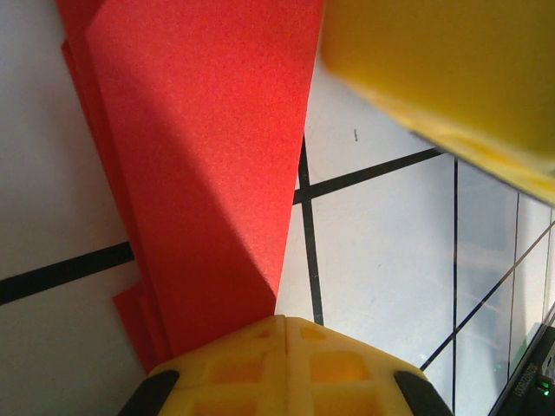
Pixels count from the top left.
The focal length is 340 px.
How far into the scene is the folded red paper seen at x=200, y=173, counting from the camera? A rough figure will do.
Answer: 7 centimeters
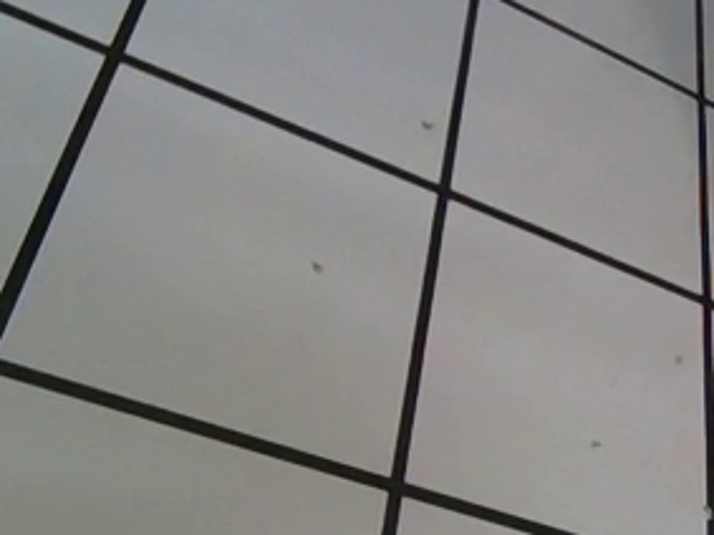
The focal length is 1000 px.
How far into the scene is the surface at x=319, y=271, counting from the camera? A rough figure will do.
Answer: 28 centimeters
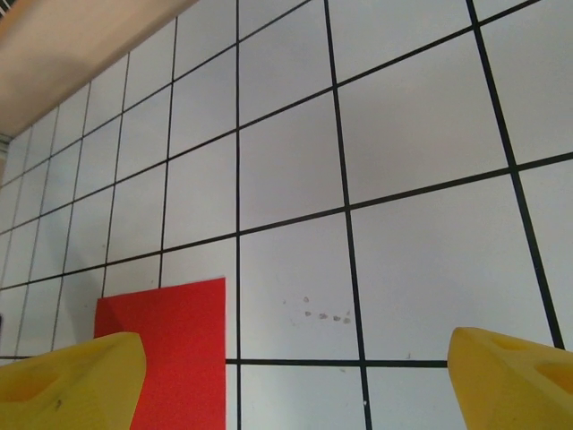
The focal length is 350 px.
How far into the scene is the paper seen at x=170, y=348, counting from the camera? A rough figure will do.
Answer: 31 centimeters
